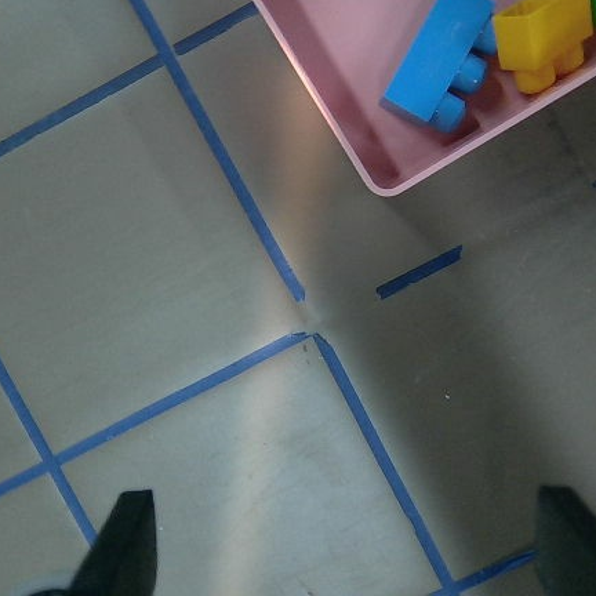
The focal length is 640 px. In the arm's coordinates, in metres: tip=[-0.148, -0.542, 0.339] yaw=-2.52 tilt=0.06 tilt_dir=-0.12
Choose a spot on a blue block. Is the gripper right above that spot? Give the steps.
Blue block: at (439, 65)
Where the gripper would land: (335, 310)
Error right in the picture: about 0.075 m
Error up in the picture: about 0.181 m
Picture right, in the arm's axes = (cos(yaw), sin(yaw)) = (cos(-2.52), sin(-2.52)) = (-0.813, -0.582)
Picture up, in the arm's axes = (-sin(yaw), cos(yaw)) = (0.582, -0.813)
Move = error right * picture right + error up * picture up = 0.075 * (-0.813, -0.582) + 0.181 * (0.582, -0.813) = (0.044, -0.191) m
Goal = tip + move = (-0.148, -0.542) + (0.044, -0.191) = (-0.104, -0.733) m
Length of the move = sqrt(0.044^2 + (-0.191)^2) = 0.196 m
Lined up (within 0.02 m)? 0.196 >= 0.02, so no
